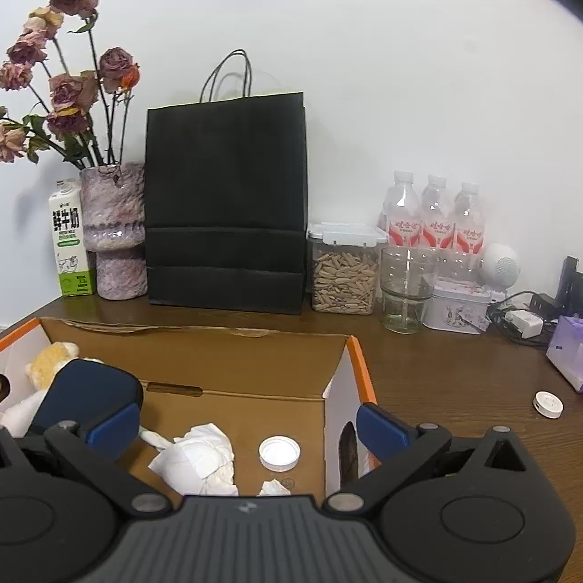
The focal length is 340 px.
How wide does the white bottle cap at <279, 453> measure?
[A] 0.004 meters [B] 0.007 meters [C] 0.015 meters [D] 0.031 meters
D
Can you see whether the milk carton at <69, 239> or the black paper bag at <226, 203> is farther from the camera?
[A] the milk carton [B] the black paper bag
A
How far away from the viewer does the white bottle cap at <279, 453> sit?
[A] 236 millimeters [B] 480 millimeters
A
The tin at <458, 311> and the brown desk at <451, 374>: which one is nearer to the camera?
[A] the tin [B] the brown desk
B
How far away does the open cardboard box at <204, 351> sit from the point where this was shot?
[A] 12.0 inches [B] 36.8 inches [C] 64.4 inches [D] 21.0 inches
A
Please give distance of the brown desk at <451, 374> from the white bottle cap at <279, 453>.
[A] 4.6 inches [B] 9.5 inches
B
